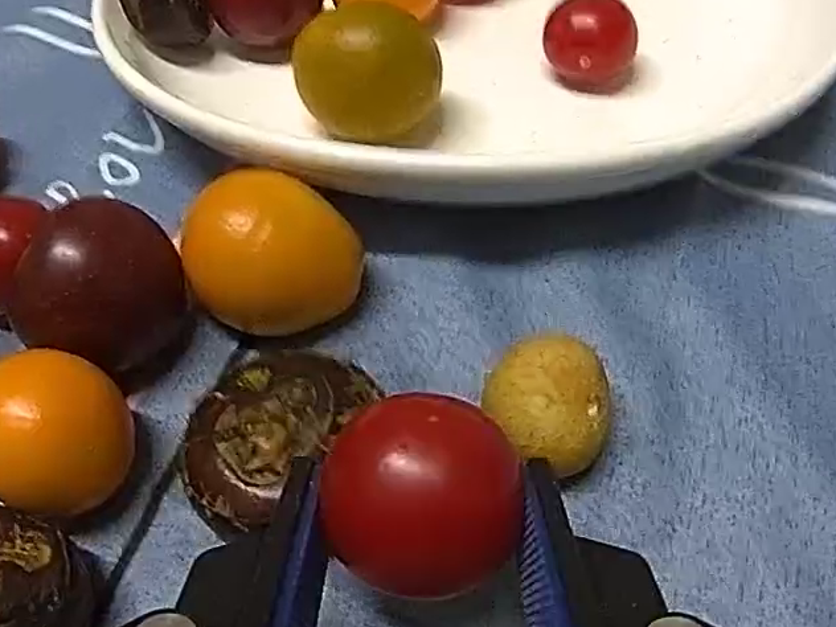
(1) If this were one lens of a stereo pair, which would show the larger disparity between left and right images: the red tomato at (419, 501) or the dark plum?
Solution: the red tomato
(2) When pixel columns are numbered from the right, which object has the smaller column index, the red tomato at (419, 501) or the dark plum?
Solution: the red tomato
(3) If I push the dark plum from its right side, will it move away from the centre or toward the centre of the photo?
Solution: away from the centre
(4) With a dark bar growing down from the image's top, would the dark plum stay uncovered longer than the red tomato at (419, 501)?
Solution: no
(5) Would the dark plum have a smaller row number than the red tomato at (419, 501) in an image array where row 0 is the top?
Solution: yes
